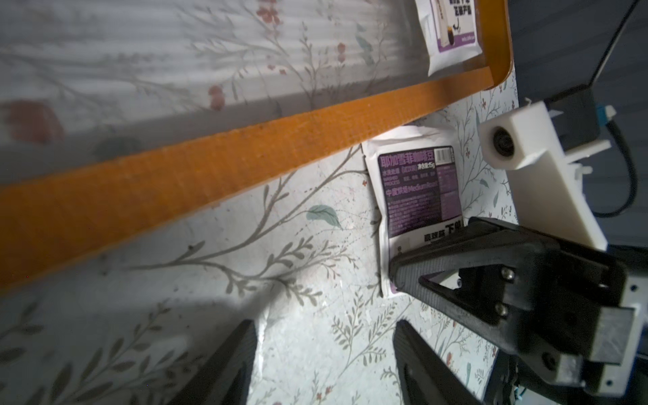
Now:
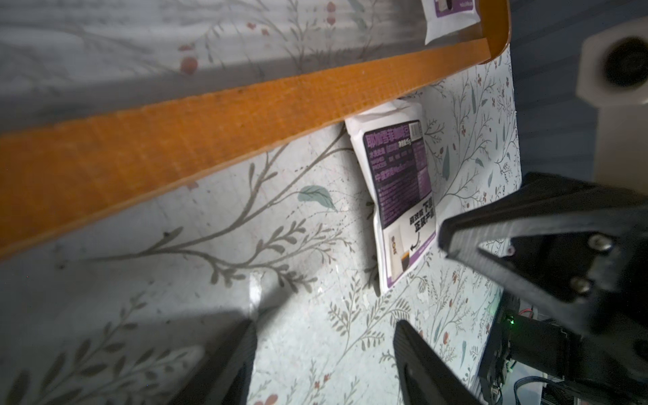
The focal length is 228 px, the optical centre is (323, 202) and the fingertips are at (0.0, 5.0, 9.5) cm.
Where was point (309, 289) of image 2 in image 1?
[314, 302]
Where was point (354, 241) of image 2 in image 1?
[358, 258]
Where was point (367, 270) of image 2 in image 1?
[370, 286]
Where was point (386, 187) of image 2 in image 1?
[397, 202]
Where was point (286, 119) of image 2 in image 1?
[298, 149]
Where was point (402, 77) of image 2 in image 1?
[405, 108]
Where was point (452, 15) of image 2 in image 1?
[454, 49]
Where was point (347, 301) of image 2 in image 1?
[350, 316]
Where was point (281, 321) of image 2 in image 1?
[287, 331]
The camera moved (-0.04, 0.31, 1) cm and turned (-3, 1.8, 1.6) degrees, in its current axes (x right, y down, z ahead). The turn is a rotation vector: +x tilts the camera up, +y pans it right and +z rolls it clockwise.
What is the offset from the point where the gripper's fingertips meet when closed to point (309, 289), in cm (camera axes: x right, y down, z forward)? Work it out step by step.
Same point in image 1: (314, 302)
Lens distortion: small
With the camera's turn undone = (314, 302) rotated by (3, -1.8, -1.6) degrees = (310, 289)
Shift in x = 310 − 309 = 1 px, too small to triangulate
Depth by eye ≈ 11.7 cm
Right of the camera ≈ -0.7 cm
Down from the camera ≈ 4.2 cm
Offset = (right, down, depth) − fingertips = (-0.7, 4.2, 11.7) − (0.0, 5.0, 9.5) = (-0.7, -0.8, 2.2) cm
Between the fingers? no
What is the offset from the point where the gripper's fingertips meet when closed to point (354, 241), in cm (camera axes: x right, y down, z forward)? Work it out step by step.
Same point in image 1: (358, 258)
Lens distortion: small
With the camera's turn undone = (358, 258) rotated by (3, -1.8, -1.6) degrees = (352, 244)
Shift in y = 244 − 241 = 3 px, too small to triangulate
Depth by eye ≈ 13.9 cm
Right of the camera ≈ 1.9 cm
Down from the camera ≈ 2.2 cm
Offset = (right, down, depth) − fingertips = (1.9, 2.2, 13.9) − (0.0, 5.0, 9.5) = (1.9, -2.8, 4.4) cm
Between the fingers? no
